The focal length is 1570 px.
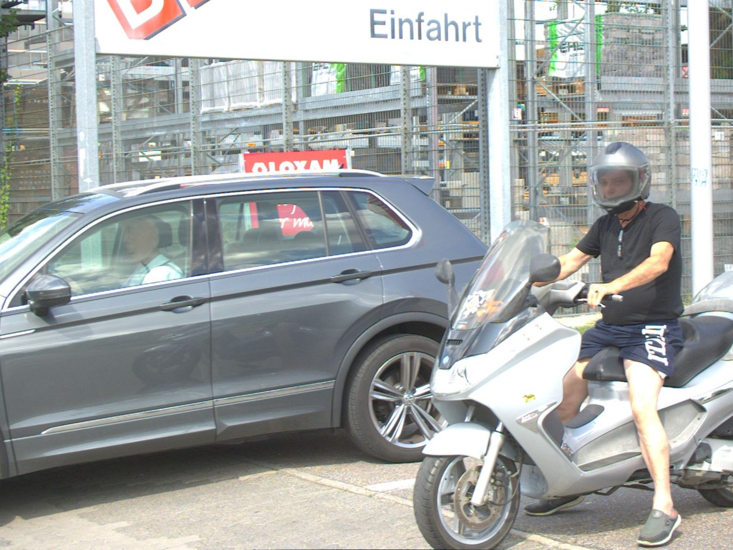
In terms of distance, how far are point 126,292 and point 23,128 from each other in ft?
64.4

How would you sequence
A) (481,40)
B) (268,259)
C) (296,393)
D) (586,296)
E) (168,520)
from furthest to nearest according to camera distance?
(481,40), (268,259), (296,393), (168,520), (586,296)

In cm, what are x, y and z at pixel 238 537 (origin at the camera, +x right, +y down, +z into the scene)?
(-58, 119, 716)

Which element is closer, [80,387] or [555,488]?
[555,488]

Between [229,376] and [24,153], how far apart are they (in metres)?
19.6

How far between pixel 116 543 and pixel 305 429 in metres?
1.43

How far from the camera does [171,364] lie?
7.96 metres

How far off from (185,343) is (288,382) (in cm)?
60

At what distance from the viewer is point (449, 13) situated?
46.3ft

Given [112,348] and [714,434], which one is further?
[112,348]

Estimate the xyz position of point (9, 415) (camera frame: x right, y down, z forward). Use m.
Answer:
(-1.76, 0.69, 7.74)

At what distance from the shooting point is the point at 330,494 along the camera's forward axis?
7753 millimetres

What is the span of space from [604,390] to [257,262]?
312 centimetres

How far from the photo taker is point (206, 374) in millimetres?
8019

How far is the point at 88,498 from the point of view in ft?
27.0

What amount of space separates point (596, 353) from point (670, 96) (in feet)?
36.6

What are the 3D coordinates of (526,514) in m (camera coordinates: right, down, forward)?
(0.66, 0.99, 6.52)

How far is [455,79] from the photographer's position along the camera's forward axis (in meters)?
17.6

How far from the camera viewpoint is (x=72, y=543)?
289 inches

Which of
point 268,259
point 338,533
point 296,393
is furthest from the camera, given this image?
point 268,259

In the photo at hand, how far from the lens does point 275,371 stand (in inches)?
323

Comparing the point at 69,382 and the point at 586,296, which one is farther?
the point at 69,382

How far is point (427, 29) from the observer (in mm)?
14017
